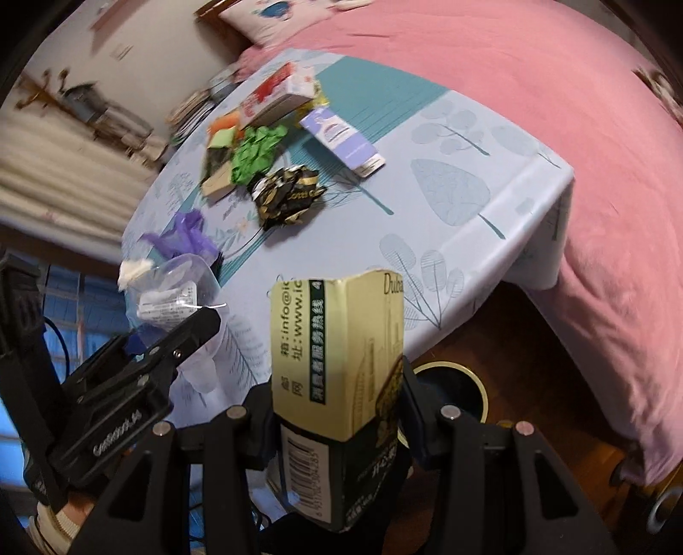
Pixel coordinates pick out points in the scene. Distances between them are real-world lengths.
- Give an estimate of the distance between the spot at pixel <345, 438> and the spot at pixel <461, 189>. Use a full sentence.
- As the crow flies, the spot at pixel <345, 438> to the spot at pixel <461, 189> is 0.221 meters.
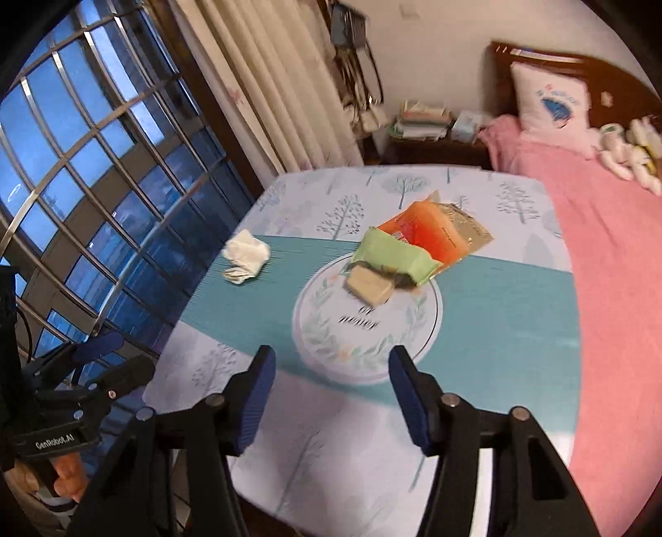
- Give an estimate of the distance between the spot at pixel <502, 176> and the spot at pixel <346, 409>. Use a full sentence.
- As the crow flies, the spot at pixel <502, 176> to the spot at pixel <346, 409> is 0.502 meters.
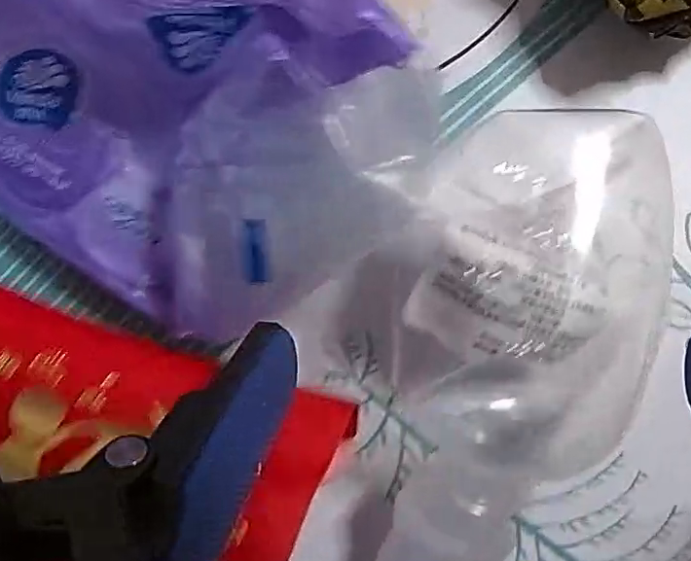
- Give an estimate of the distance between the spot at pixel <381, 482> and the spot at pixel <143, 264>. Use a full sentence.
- As the crow flies, the spot at pixel <381, 482> to the spot at pixel <143, 264> is 0.077 meters.
